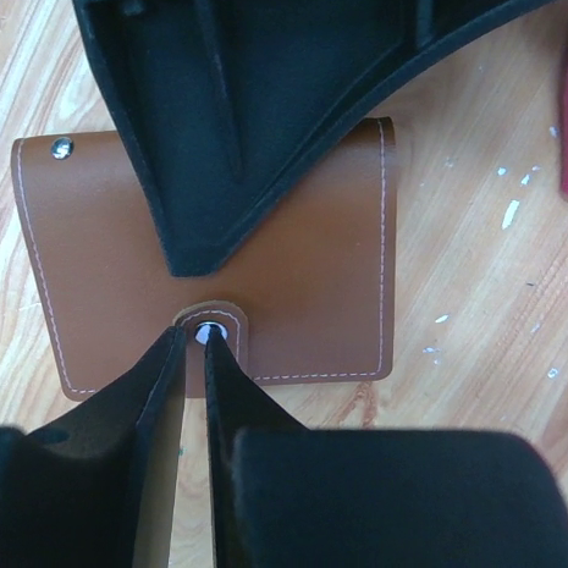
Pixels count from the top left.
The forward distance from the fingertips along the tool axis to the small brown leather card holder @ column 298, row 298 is 1.0 centimeters.
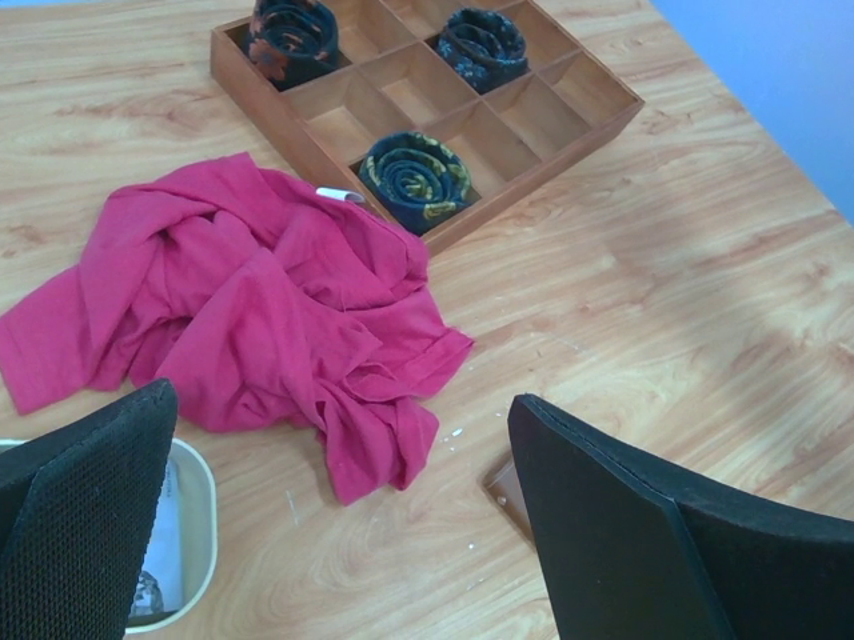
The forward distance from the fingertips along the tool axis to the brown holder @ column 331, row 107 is 40.5 centimeters.
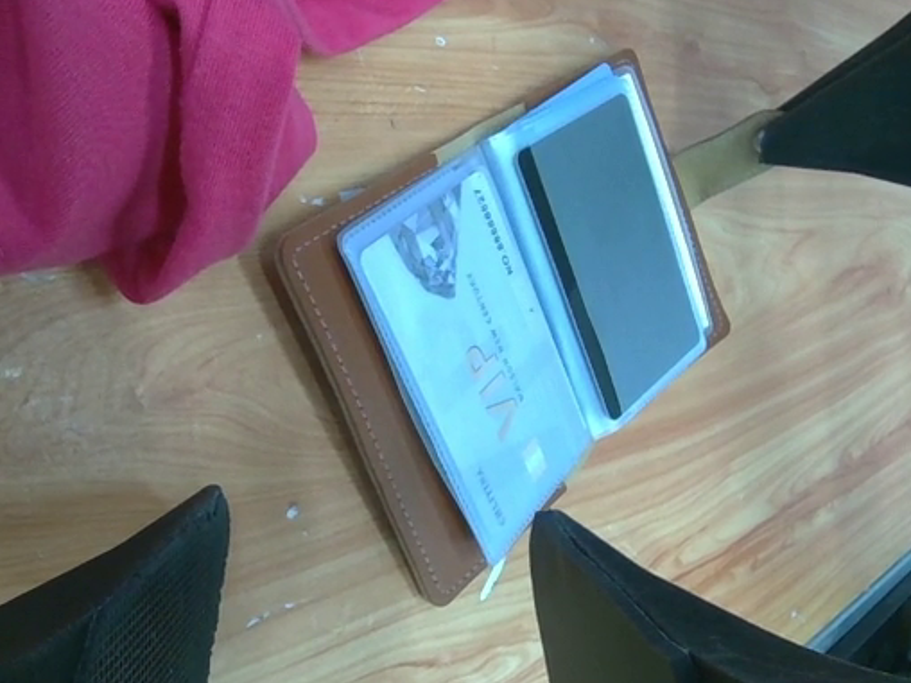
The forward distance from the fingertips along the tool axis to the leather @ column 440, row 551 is 2.0 centimeters.
